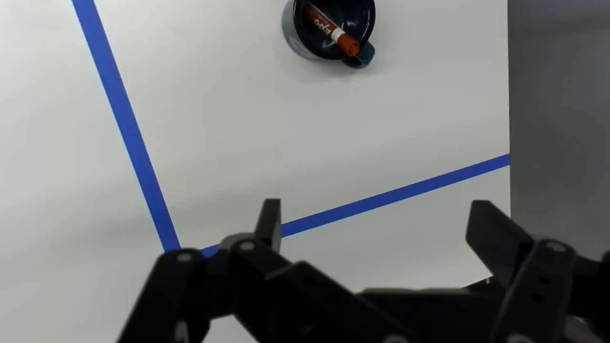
(1) Find the distance between the mug at pixel (x=297, y=40) and the white table at pixel (x=334, y=128). I need it in cm.
Solution: 16.6 centimetres.
(2) Find the distance between point (x=228, y=255) and point (x=249, y=208). I need it in cm.
Solution: 44.8 centimetres.
(3) Find the distance between point (x=339, y=228) and point (x=16, y=101). I need it in cm.
Solution: 48.9 centimetres.
